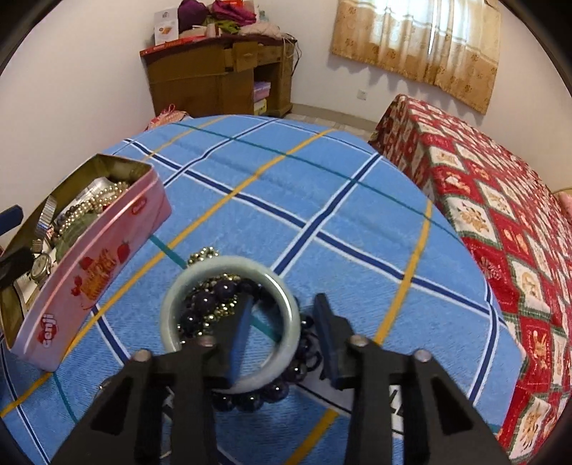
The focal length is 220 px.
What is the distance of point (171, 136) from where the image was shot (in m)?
0.26

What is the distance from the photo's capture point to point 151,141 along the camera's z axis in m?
0.26

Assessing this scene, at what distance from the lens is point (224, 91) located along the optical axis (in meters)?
0.89

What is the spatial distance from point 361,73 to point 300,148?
6.291ft

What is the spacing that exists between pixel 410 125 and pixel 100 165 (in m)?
0.76

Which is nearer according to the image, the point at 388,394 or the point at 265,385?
the point at 388,394

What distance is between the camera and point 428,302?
4.55 inches

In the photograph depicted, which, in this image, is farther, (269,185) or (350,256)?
(269,185)

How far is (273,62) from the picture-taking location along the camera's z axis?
1.19 m

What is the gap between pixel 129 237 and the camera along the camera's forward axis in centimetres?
13.8

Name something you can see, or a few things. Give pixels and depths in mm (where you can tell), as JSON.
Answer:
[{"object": "red patterned cover", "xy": [483, 215]}, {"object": "gold bead chain", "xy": [204, 256]}, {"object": "dark bead bracelet", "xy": [251, 396]}, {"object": "open pink tin", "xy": [107, 250], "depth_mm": 121}, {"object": "pale jade bangle", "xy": [229, 268]}]

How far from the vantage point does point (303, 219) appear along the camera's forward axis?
0.17 meters

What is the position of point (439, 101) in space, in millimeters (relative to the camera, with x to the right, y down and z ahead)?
(1420, -1268, 1230)

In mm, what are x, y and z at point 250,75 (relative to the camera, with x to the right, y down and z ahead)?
(-165, -969, 978)

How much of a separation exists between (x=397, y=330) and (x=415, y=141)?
573 mm

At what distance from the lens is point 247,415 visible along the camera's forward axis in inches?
3.50

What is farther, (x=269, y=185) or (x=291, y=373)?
(x=269, y=185)

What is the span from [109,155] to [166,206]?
10.9 centimetres
